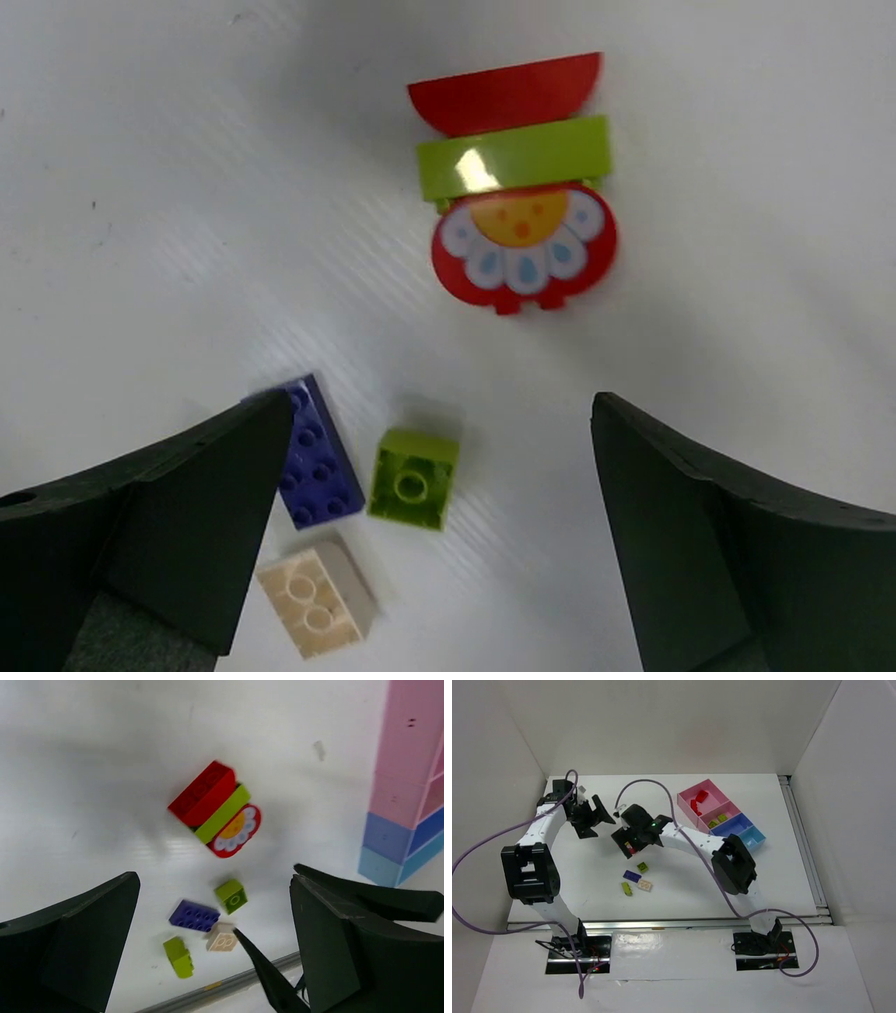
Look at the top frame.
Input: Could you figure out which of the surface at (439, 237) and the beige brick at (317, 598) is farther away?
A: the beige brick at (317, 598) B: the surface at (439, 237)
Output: A
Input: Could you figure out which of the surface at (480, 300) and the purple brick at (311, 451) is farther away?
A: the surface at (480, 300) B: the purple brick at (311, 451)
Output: B
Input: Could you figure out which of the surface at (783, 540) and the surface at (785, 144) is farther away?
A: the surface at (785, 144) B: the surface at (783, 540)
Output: A
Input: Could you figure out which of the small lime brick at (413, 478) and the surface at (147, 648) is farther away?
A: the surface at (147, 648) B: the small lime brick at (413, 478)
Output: B
